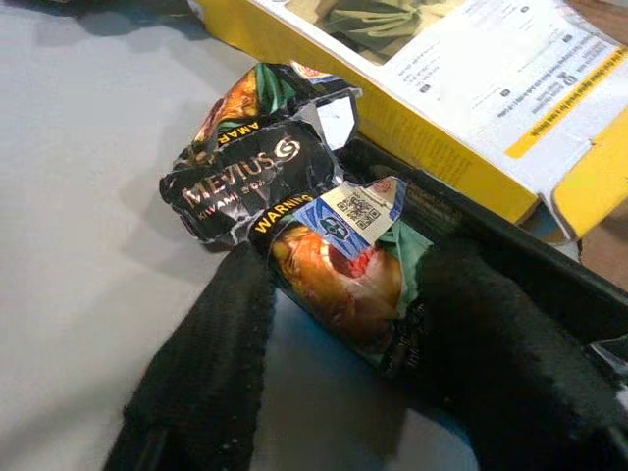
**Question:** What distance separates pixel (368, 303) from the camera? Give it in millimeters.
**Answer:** 91 millimeters

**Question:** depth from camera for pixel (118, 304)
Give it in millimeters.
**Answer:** 98 millimeters

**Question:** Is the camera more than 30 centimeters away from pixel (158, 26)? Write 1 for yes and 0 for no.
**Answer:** 0

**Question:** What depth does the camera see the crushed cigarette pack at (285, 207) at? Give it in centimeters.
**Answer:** 10.5 centimeters

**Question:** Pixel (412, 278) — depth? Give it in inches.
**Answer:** 4.0 inches

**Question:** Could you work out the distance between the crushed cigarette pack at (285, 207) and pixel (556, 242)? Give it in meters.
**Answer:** 0.079 meters

